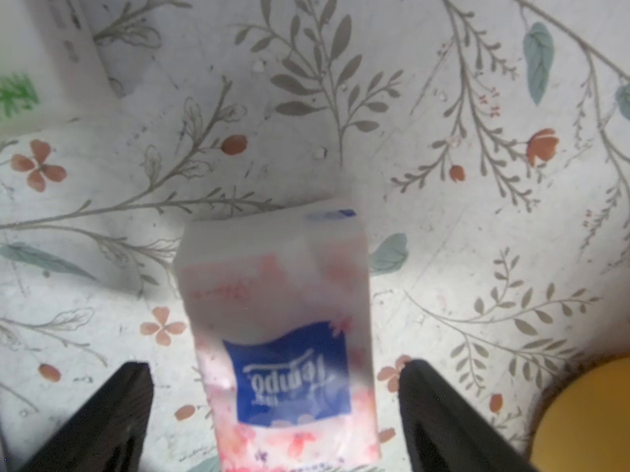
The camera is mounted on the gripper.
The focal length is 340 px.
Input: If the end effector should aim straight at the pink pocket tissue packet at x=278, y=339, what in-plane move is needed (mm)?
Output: 2 mm to the right, 17 mm up
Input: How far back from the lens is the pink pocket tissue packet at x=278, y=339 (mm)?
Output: ~86 mm
